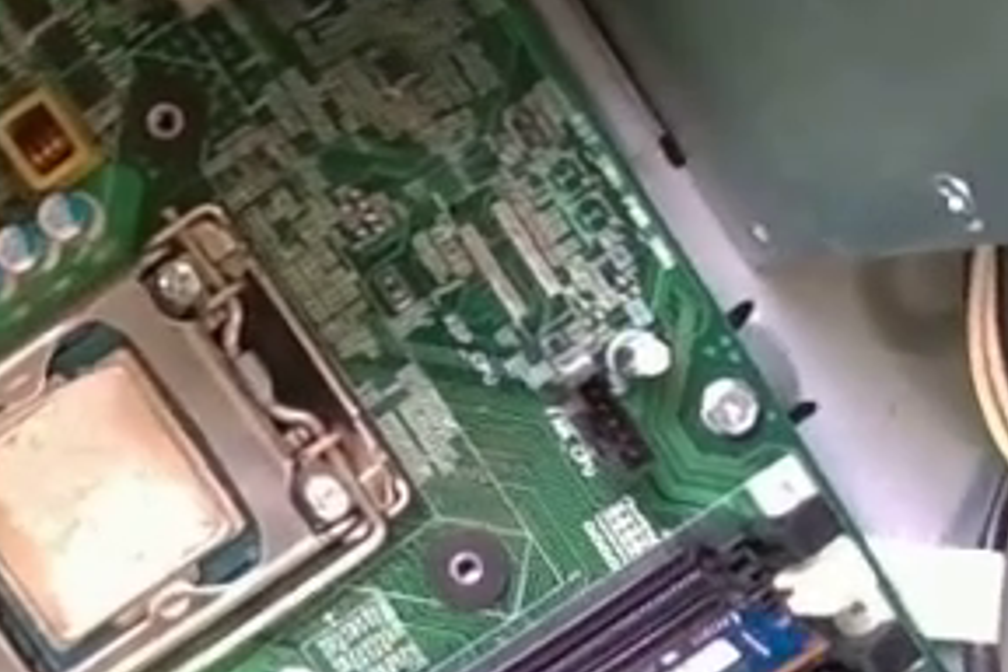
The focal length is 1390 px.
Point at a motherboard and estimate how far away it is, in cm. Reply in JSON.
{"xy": [61, 344], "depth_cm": 18.9}
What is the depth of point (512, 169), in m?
0.192
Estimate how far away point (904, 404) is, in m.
0.207
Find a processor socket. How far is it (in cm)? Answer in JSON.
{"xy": [152, 474], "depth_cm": 19.1}
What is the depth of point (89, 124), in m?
0.190
